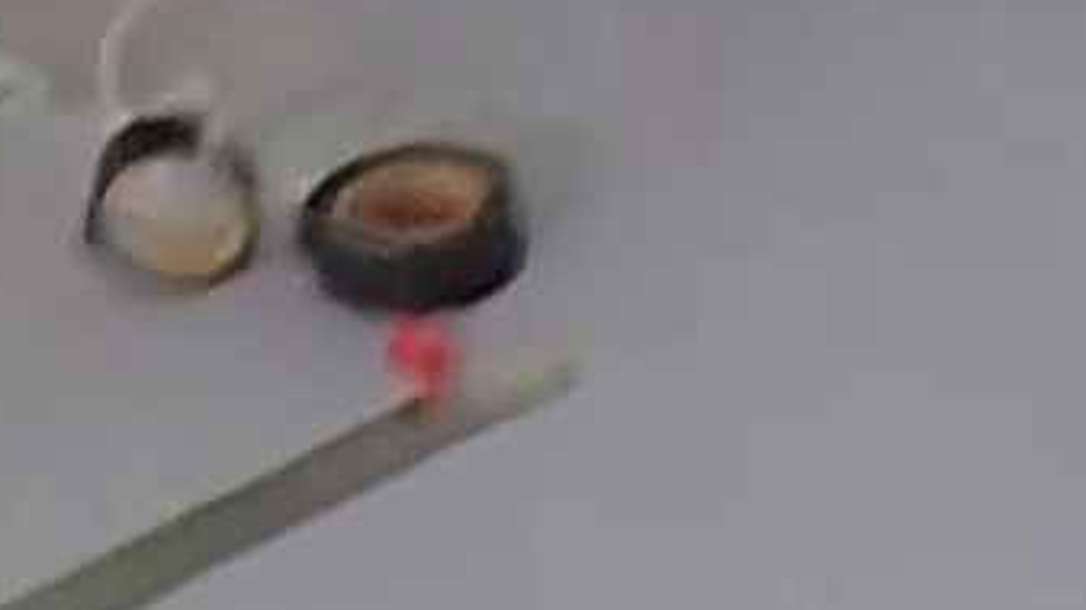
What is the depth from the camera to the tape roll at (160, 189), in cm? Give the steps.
Opposite edges: (173, 109), (173, 290)
Real size parallel to the image plane ≈ 4.5 cm
Size in the image = 290 − 109 = 181 px
Focal length ≈ 2520 px
Distance = focal length × real size / size in the image = 2520 × 4.5 / 181 = 62.7 cm
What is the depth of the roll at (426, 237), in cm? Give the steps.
Opposite edges: (296, 231), (526, 231)
Real size parallel to the image plane ≈ 5.7 cm
Size in the image = 526 − 296 = 230 px
Distance = focal length × real size / size in the image = 2520 × 5.7 / 230 = 62.5 cm
